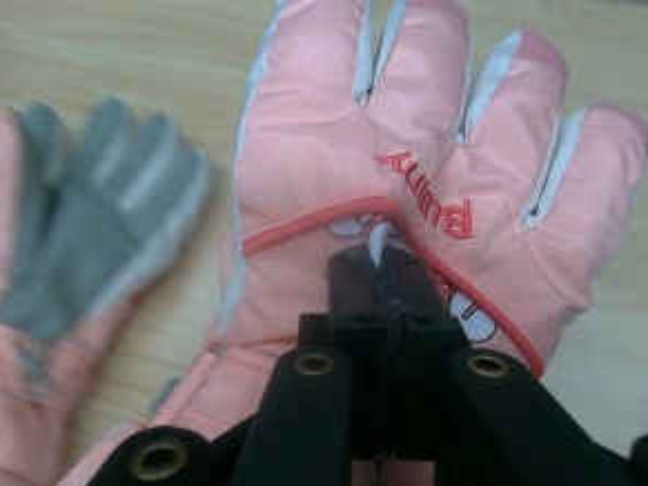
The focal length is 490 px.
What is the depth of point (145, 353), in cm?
22.7
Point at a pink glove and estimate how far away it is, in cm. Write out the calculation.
Location: (375, 148)
Endpoints: (236, 195), (588, 299)
Span in pixels = √((588 − 236)² + (299 − 195)²) = 367 px
Real span ≈ 9.4 cm
Depth = focal length × real span / span in pixels = 490 × 9.4 / 367 = 12.6 cm
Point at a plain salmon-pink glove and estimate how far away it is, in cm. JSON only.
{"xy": [67, 226], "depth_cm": 22.4}
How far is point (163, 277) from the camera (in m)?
0.248
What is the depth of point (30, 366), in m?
0.193
